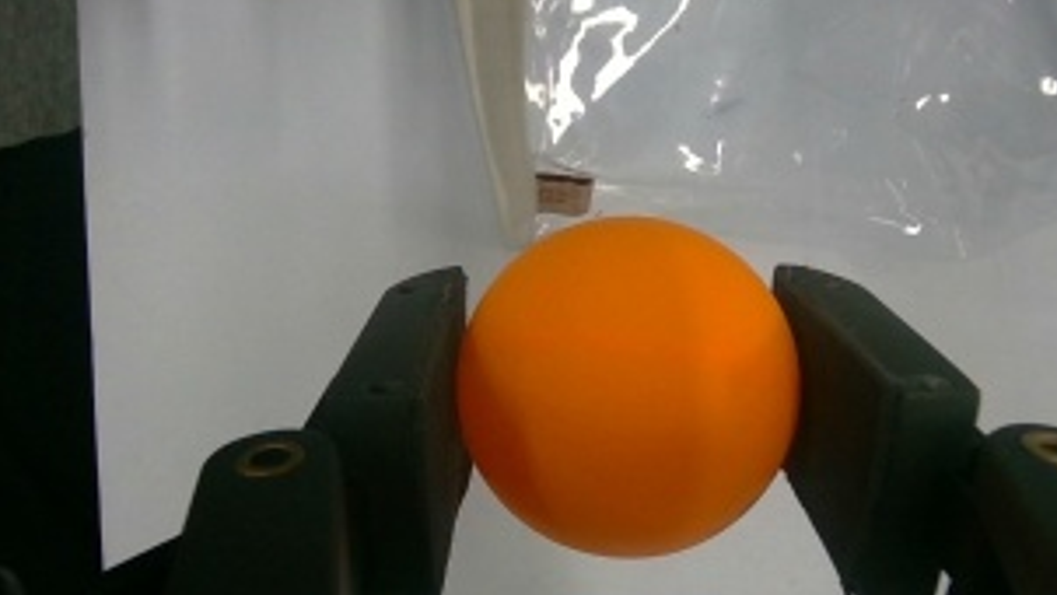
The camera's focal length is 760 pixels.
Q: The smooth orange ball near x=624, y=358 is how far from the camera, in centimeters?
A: 9.0 cm
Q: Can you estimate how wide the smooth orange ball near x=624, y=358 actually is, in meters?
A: 0.042 m
